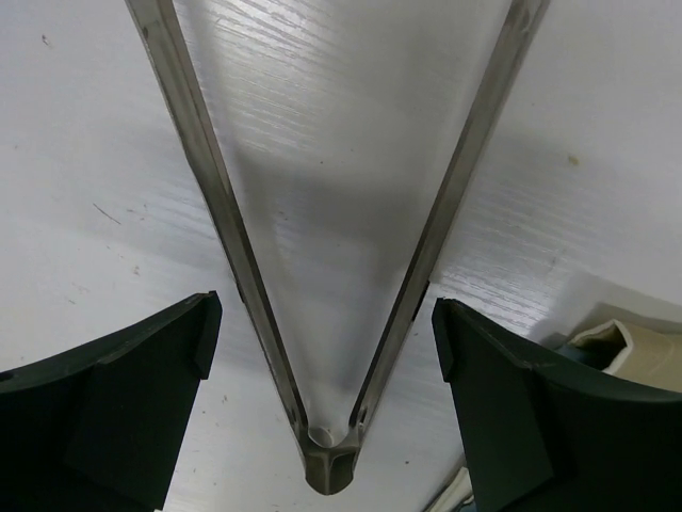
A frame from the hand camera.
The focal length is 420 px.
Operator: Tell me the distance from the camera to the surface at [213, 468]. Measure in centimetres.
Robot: approximately 21.6 centimetres
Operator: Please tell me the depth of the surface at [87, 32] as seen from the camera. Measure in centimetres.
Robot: approximately 12.6 centimetres
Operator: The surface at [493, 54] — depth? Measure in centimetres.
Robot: approximately 12.3 centimetres
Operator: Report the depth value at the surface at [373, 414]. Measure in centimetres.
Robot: approximately 19.2 centimetres
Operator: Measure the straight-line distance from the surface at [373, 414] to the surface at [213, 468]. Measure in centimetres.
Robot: approximately 9.3 centimetres
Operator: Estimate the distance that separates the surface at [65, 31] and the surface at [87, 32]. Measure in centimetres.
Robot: approximately 0.7 centimetres
